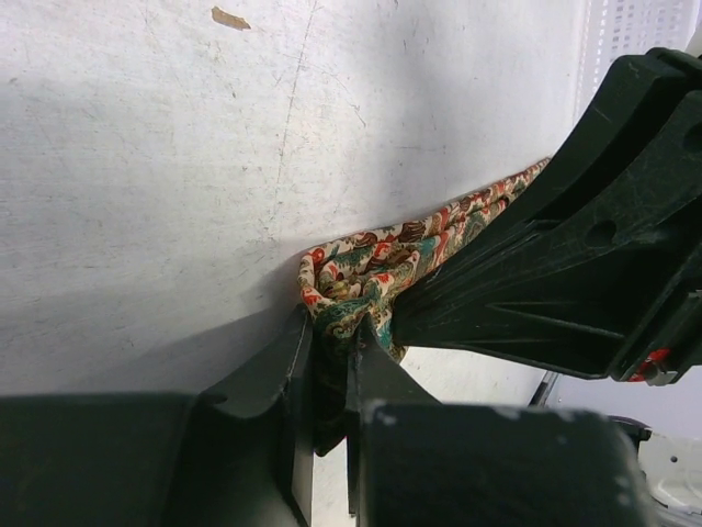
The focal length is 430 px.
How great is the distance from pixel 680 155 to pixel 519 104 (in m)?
0.250

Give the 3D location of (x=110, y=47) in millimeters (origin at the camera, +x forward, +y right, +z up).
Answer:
(89, -50, 46)

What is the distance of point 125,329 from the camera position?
0.100 metres

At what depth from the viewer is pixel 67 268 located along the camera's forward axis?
8.8 cm

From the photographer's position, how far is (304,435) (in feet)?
0.355

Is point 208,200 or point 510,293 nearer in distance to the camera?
point 208,200

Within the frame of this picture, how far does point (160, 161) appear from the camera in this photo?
0.332 ft

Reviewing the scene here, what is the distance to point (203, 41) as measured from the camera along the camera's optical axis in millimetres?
106

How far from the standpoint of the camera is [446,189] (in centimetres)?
24.4

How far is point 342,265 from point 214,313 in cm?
5.0

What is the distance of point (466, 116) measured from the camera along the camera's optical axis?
0.252m

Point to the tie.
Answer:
[368, 270]

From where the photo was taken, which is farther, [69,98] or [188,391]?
[188,391]

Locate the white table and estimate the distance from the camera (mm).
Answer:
(163, 166), 102 mm

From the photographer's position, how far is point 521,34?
12.45 inches

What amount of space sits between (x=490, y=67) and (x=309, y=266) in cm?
21.2

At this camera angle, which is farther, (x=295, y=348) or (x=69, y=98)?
(x=295, y=348)

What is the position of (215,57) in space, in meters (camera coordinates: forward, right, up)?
(0.109, -0.034, 0.054)
